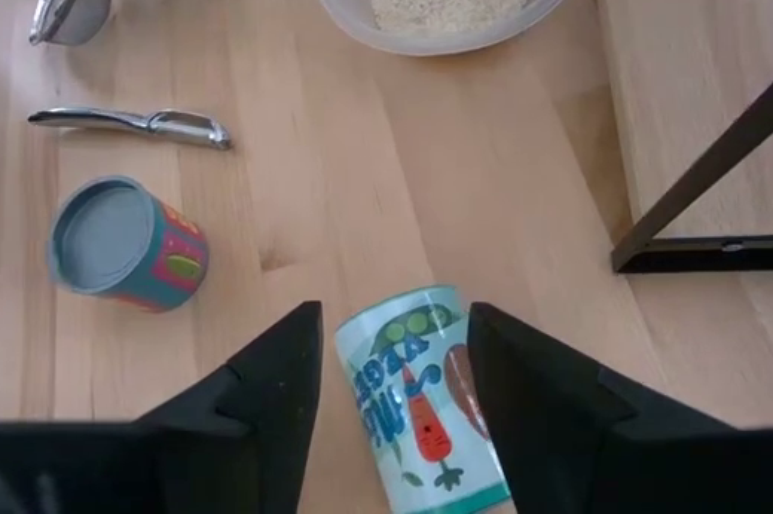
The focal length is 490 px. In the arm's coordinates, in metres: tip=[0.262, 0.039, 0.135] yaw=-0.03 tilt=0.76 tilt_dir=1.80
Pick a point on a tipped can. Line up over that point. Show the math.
Tipped can: pixel (421, 398)
Where the gripper would land: (436, 371)
Gap right in the image ≈ -0.006 m
Gap up in the image ≈ -0.010 m
Image right, in the arm's axes = (cos(yaw), sin(yaw)) = (cos(-0.03), sin(-0.03)) = (1.000, -0.030)
Image up, in the arm's axes = (-sin(yaw), cos(yaw)) = (0.030, 1.000)
Move = gap right × image right + gap up × image up = -0.006 × (1.000, -0.030) + (-0.010) × (0.030, 1.000) = (-0.006, -0.010) m
Goal = tip + move = (0.262, 0.039) + (-0.006, -0.010) = (0.256, 0.029) m
Distance to move = √((-0.006)² + (-0.010)²) = 0.012 m
Already lined up (within 0.02 m)? 0.012 < 0.02, so yes
